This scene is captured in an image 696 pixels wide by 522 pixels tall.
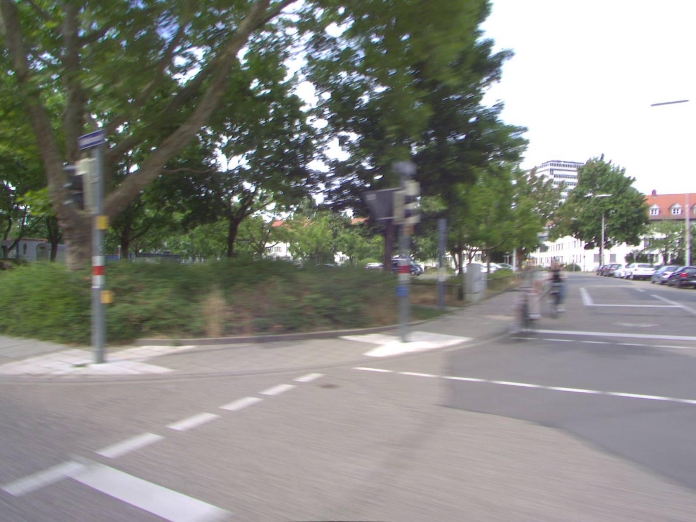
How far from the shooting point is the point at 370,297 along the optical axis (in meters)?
10.2

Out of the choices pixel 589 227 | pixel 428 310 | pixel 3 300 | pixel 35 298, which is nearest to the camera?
pixel 35 298

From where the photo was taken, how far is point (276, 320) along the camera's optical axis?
8707mm

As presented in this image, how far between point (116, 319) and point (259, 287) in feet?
10.7

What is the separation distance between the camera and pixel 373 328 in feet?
31.9

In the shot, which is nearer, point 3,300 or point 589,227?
point 3,300

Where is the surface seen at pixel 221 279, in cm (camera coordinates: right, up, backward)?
(-357, -51, -1194)

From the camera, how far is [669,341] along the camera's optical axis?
29.9ft

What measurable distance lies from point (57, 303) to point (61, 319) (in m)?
0.31

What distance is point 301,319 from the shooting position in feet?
29.2

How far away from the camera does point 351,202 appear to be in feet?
56.6

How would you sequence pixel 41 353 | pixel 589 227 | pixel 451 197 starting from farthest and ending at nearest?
pixel 589 227 → pixel 451 197 → pixel 41 353

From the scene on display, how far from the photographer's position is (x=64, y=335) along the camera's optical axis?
8.01 m

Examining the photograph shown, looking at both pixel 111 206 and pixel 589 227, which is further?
pixel 589 227

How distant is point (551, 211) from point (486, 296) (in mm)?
29805

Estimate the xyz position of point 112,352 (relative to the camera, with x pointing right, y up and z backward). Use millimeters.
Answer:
(-4203, -1569, -7469)

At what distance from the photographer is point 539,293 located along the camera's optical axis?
9.78m

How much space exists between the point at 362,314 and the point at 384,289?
1798 millimetres

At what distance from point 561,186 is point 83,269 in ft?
148

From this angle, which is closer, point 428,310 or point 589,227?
point 428,310

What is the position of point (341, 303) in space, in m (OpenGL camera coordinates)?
(-0.15, -0.90, -9.41)

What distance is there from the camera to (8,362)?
22.4 feet

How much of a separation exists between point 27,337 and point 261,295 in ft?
15.7
